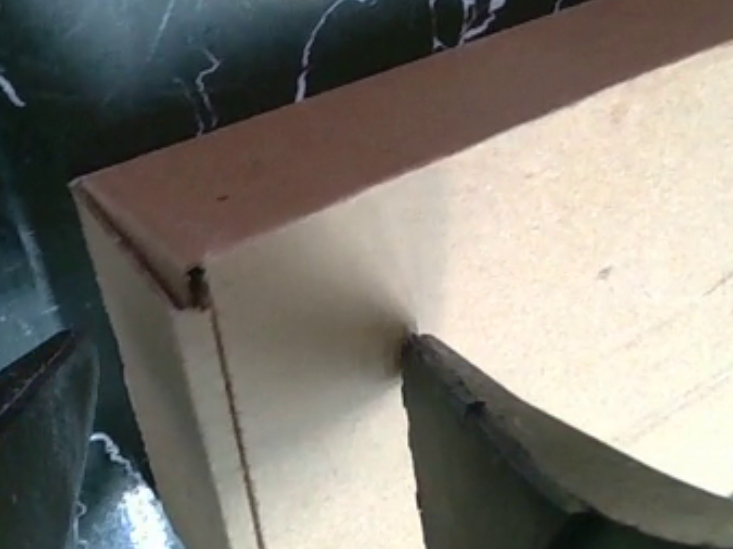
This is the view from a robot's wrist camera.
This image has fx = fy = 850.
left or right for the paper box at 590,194 Right.
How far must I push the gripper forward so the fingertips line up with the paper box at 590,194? Approx. 1 in.
